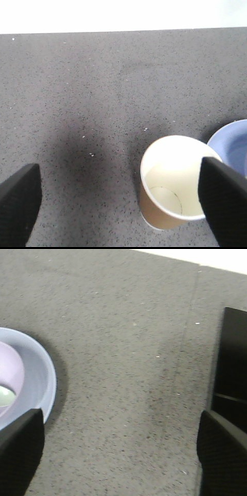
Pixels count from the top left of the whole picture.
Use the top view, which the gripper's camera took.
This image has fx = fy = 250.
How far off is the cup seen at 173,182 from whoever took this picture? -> 34.5 centimeters
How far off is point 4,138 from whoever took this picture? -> 41.5 centimeters
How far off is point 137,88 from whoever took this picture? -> 49.6 centimeters
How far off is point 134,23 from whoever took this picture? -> 57.2 centimeters
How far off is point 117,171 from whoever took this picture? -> 39.7 centimeters
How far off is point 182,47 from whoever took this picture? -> 57.1 centimeters
